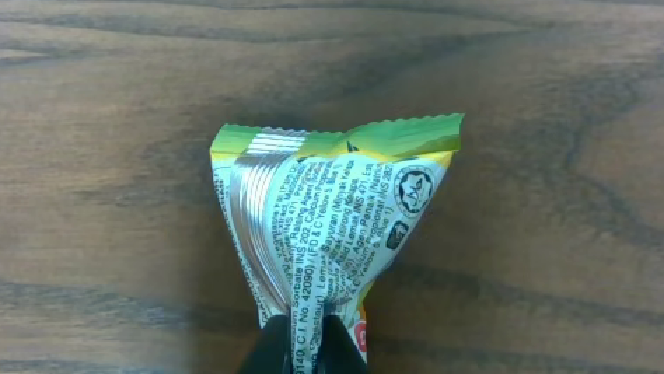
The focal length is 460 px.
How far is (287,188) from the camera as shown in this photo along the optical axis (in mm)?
97

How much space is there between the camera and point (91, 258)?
121mm

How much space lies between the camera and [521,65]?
131mm

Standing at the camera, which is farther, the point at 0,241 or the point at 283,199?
the point at 0,241

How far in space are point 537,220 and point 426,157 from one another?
0.148ft

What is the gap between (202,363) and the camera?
0.12 m

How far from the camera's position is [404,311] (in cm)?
12.1

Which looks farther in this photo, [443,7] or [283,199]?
[443,7]

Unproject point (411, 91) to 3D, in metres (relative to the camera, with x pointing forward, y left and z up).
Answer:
(0.129, -0.022, 0.027)

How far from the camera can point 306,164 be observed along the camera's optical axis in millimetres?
99

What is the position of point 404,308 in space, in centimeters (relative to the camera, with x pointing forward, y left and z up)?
(12.1, -1.9, -3.2)

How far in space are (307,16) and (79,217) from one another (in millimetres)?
87

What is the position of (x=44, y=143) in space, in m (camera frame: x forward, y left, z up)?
(0.125, 0.083, 0.012)

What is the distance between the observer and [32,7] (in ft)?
0.43

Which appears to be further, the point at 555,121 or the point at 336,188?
the point at 555,121

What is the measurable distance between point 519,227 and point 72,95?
13.1 cm

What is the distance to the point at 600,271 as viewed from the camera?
0.12 m

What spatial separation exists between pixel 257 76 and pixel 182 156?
31mm

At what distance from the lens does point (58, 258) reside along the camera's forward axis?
4.74 inches

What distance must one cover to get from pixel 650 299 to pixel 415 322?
61mm

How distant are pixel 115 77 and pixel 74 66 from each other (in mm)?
13
